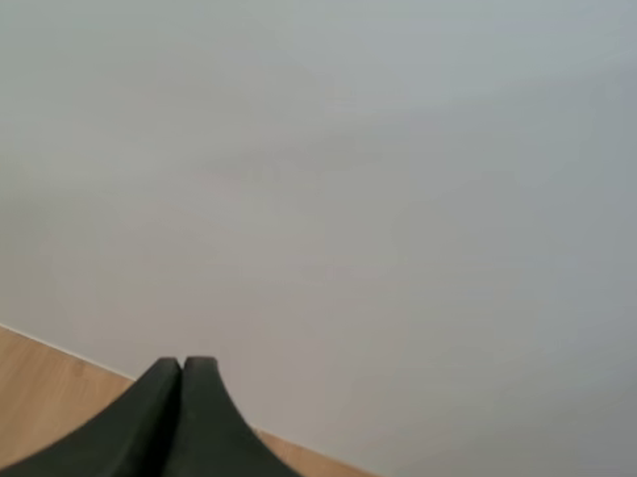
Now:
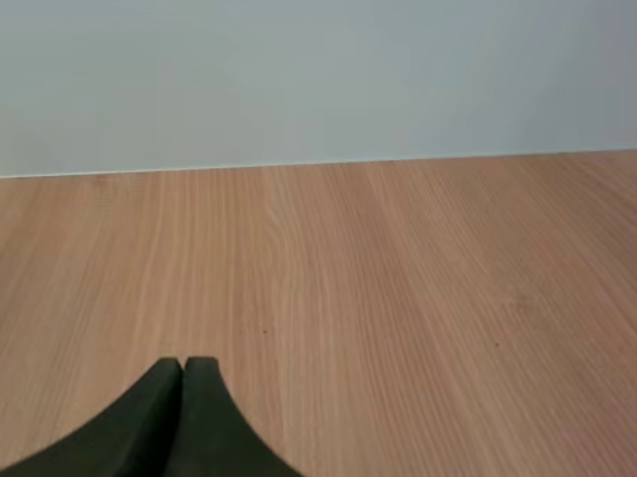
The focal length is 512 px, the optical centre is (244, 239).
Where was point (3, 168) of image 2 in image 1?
[9, 324]
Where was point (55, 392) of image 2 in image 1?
out of view
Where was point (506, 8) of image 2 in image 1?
[417, 409]
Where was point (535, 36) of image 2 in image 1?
[432, 430]
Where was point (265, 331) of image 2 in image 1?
out of view
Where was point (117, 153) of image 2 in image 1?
[100, 355]
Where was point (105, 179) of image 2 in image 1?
[83, 367]
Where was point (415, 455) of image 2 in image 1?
out of view
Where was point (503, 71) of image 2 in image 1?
[402, 437]
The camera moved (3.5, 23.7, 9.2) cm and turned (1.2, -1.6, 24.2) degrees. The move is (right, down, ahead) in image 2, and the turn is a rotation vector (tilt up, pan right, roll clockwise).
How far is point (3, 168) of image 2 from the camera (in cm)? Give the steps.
Same point in image 1: (9, 324)
Lens distortion: small
Corrected for the turn = (9, 324) rotated by (-1.2, 1.6, -24.2) degrees = (82, 419)
Parallax in y = 419 - 168 = 251 px
Pixels from centre = 419 - 239 = 180 px
Depth = (focal length · move down - pixels from centre · move ahead) / parallax = (512 · 23.7 - 180 · 9.2) / 251 = (12134.4 - 1656) / 251 = 10478.4 / 251 = 41.7 cm
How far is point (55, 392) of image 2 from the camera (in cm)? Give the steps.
Same point in image 1: out of view, so can't triangulate
Estimated depth ≈ 25.6 cm
